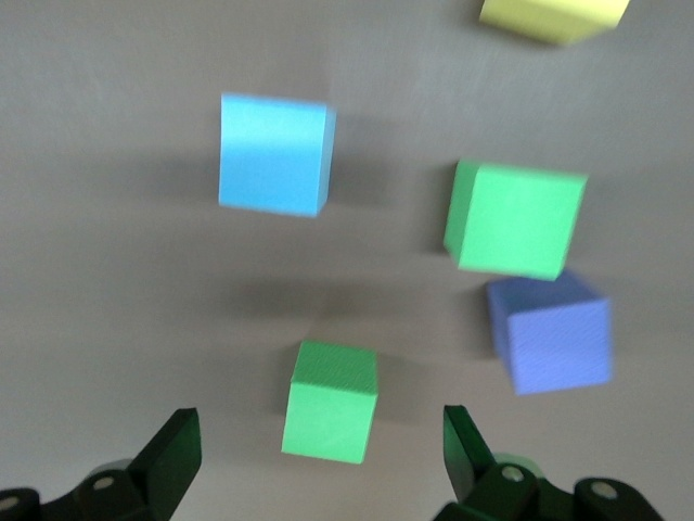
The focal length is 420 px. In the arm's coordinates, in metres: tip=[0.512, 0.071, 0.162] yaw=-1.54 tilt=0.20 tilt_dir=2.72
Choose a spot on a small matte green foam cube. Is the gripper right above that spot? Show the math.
Small matte green foam cube: pixel (333, 393)
Going straight down, the gripper lands at: (351, 278)
Offset right in the image ≈ -0.009 m
Offset up in the image ≈ -0.065 m
Image right, in the arm's axes = (cos(yaw), sin(yaw)) = (cos(-1.54), sin(-1.54)) = (0.031, -1.000)
Image up, in the arm's axes = (-sin(yaw), cos(yaw)) = (1.000, 0.031)
Move = offset right × image right + offset up × image up = -0.009 × (0.031, -1.000) + (-0.065) × (1.000, 0.031) = (-0.065, 0.007) m
Target = tip + move = (0.512, 0.071) + (-0.065, 0.007) = (0.447, 0.078) m
Distance to move = √((-0.065)² + 0.007²) = 0.065 m
Lined up (within 0.02 m)? 0.065 ≥ 0.02, so no
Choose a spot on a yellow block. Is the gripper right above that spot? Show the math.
Yellow block: pixel (550, 21)
Going straight down, the gripper lands at: (351, 278)
Offset right in the image ≈ 0.116 m
Offset up in the image ≈ 0.164 m
Image right, in the arm's axes = (cos(yaw), sin(yaw)) = (cos(-1.54), sin(-1.54)) = (0.031, -1.000)
Image up, in the arm's axes = (-sin(yaw), cos(yaw)) = (1.000, 0.031)
Move = offset right × image right + offset up × image up = 0.116 × (0.031, -1.000) + 0.164 × (1.000, 0.031) = (0.168, -0.111) m
Target = tip + move = (0.512, 0.071) + (0.168, -0.111) = (0.680, -0.040) m
Distance to move = √(0.168² + (-0.111)²) = 0.201 m
Lined up (within 0.02 m)? 0.201 ≥ 0.02, so no
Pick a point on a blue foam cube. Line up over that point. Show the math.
Blue foam cube: pixel (550, 326)
Going straight down, the gripper lands at: (351, 278)
Offset right in the image ≈ 0.129 m
Offset up in the image ≈ -0.013 m
Image right, in the arm's axes = (cos(yaw), sin(yaw)) = (cos(-1.54), sin(-1.54)) = (0.031, -1.000)
Image up, in the arm's axes = (-sin(yaw), cos(yaw)) = (1.000, 0.031)
Move = offset right × image right + offset up × image up = 0.129 × (0.031, -1.000) + (-0.013) × (1.000, 0.031) = (-0.009, -0.129) m
Target = tip + move = (0.512, 0.071) + (-0.009, -0.129) = (0.503, -0.058) m
Distance to move = √((-0.009)² + (-0.129)²) = 0.129 m
Lined up before the move (within 0.02 m)? 0.129 ≥ 0.02, so no
